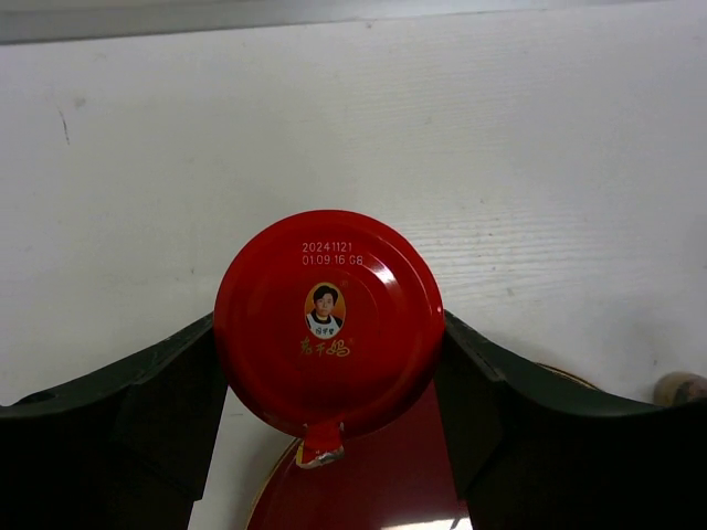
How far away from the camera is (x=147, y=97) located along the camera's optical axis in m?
0.301

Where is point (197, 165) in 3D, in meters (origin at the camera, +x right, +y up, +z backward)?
(-0.103, 0.074, -0.298)

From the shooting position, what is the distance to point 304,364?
0.391 ft

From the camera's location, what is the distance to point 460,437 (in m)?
0.110

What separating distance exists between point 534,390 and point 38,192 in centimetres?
33.5

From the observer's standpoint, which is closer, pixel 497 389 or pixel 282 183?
pixel 497 389

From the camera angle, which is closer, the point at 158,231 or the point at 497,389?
the point at 497,389

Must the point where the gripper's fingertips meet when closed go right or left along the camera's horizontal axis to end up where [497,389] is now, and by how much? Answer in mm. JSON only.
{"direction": "right", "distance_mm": 34}

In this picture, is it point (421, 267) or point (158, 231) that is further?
point (158, 231)

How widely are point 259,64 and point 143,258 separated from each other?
0.159 m

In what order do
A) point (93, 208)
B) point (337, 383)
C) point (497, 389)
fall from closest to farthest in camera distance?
point (497, 389) < point (337, 383) < point (93, 208)

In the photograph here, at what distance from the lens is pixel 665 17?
320 mm

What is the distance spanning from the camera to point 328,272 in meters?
0.120

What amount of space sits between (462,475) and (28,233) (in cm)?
31.5

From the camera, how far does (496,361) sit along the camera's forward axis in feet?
0.310

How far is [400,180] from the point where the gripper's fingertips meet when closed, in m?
0.178

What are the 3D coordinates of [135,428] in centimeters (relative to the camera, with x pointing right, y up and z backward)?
(-3.9, -2.9, -8.0)

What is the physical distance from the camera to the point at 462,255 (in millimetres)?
299

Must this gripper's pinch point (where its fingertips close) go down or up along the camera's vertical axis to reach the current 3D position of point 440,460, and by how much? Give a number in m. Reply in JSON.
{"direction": "down", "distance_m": 0.109}

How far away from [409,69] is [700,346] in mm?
285

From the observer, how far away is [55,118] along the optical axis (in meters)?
0.298

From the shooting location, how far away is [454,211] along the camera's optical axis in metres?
0.302

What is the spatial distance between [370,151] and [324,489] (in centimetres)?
23.0

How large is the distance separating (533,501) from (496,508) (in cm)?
1.7

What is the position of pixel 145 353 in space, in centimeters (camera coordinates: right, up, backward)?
(-4.7, -1.9, -10.1)

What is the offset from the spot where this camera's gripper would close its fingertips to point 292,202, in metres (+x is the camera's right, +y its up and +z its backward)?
(-0.032, 0.064, -0.149)

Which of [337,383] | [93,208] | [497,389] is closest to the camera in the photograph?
[497,389]
